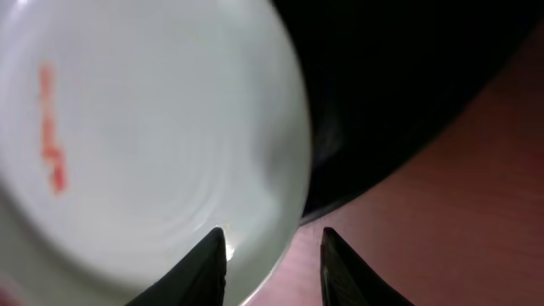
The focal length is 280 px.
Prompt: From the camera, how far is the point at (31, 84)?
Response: roughly 150 mm

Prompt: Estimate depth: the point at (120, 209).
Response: roughly 155 mm

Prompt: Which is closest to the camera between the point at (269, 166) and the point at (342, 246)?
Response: the point at (342, 246)

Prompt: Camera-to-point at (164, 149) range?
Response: roughly 141 mm

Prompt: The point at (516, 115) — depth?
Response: roughly 110 mm

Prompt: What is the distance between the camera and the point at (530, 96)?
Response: roughly 107 mm

